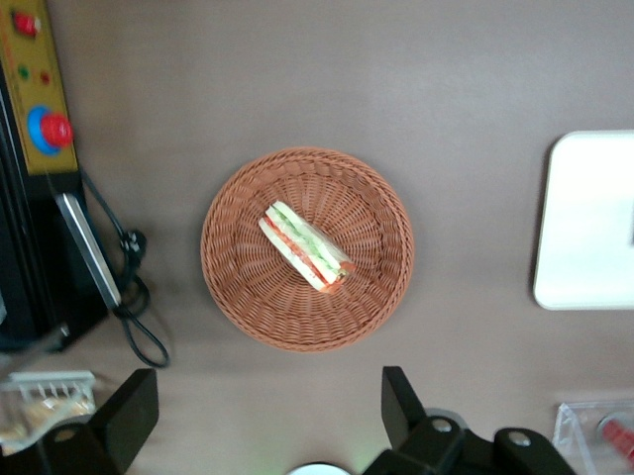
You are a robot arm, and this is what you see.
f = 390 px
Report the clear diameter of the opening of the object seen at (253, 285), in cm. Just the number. 27.7
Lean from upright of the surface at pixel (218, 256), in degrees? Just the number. 37
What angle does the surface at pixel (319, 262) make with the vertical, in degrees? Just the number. 54
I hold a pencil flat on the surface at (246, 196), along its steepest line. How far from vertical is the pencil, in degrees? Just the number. 30
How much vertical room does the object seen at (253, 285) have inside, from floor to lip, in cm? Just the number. 4.8
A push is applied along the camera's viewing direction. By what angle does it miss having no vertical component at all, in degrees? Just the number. 77
